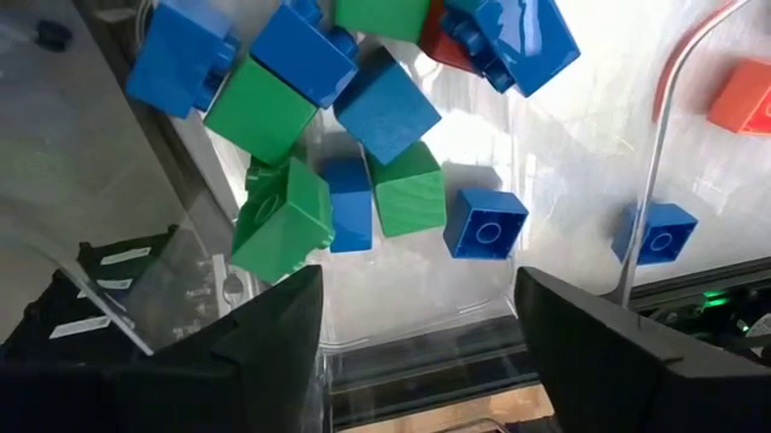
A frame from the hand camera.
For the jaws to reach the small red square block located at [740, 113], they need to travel 17 centimetres to the right, 4 centimetres up and 10 centimetres forward.
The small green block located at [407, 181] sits 6 centimetres from the gripper's fingertips.
